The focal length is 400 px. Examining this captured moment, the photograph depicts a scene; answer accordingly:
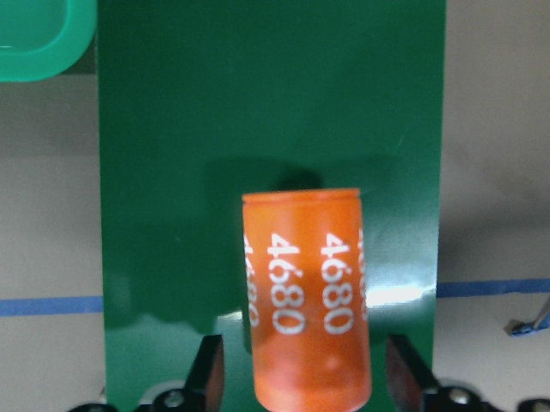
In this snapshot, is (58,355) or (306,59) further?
(58,355)

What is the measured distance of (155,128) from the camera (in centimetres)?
16.6

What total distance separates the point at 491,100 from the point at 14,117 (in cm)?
29.4

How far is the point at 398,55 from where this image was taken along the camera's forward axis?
6.94 inches

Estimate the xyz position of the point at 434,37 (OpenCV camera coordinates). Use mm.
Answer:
(70, -75, 177)

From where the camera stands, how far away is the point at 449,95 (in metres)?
0.259

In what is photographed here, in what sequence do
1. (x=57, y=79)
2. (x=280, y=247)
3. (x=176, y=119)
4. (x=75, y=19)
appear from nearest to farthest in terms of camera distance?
(x=280, y=247) → (x=176, y=119) → (x=75, y=19) → (x=57, y=79)

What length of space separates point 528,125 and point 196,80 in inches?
8.93

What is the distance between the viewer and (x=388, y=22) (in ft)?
0.573

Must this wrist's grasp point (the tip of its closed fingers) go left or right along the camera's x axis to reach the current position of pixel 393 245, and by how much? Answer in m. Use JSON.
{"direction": "right", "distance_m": 0.040}

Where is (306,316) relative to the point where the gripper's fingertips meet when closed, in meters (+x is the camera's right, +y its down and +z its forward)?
(-0.002, -0.020, -0.023)

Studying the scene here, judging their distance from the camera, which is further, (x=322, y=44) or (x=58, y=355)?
(x=58, y=355)

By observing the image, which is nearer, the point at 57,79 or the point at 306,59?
the point at 306,59

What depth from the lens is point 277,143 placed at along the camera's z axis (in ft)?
0.566

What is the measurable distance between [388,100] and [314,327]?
0.104 metres

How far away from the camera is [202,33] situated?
16.6 cm

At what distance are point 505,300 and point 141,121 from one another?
0.261 meters

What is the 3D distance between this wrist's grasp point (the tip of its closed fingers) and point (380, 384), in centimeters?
5.1

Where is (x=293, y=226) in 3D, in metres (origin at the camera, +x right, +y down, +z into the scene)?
(0.005, 0.007, 0.136)

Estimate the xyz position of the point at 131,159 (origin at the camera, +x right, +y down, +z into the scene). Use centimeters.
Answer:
(-6.1, -1.9, 16.5)

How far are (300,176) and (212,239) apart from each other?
0.047 metres

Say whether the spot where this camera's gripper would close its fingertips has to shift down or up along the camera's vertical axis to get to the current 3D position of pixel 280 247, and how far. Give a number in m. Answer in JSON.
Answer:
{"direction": "up", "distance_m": 0.044}

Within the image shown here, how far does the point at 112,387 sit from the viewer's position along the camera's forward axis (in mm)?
171

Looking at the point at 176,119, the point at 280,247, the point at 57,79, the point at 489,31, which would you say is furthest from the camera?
the point at 489,31

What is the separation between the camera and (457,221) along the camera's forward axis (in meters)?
0.266

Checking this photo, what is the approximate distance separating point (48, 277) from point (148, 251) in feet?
0.342

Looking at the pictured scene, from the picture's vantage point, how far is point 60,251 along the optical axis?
0.763 feet
